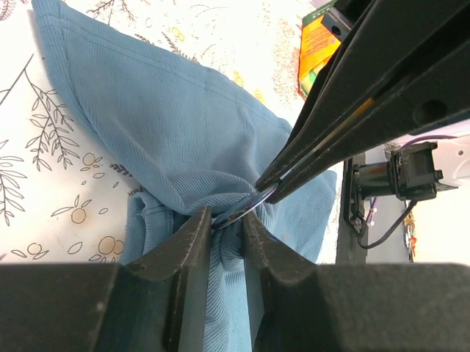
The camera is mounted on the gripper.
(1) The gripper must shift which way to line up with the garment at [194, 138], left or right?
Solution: Left.
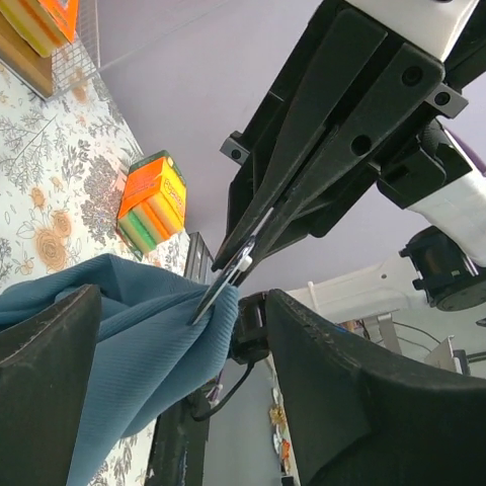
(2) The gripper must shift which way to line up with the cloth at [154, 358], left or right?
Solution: Left.
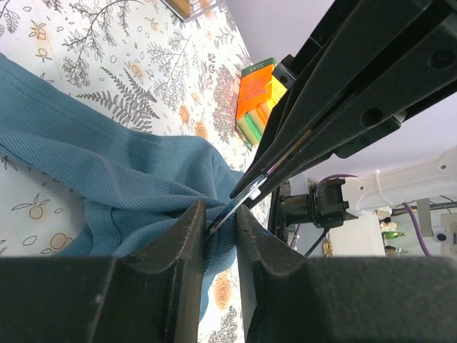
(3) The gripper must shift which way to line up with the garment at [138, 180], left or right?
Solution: Left.
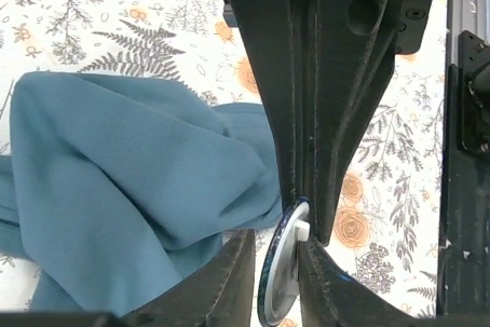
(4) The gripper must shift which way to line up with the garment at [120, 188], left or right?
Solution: Left.
